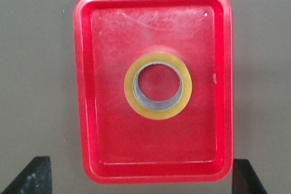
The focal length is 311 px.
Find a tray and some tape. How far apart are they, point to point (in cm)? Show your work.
Tray: at (87, 91), depth ≈ 54.2 cm
Tape: at (157, 85), depth ≈ 55.9 cm
Gap in the image plane ≈ 12.3 cm
Depth gap = 55.9 - 54.2 = 1.7 cm
Straight-line distance = √(gap in the image plane² + depth gap²) = √(12.3² + 1.7²) = 12.4 cm
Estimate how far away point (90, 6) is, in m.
0.527
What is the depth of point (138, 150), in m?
0.572
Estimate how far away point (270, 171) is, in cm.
57.1
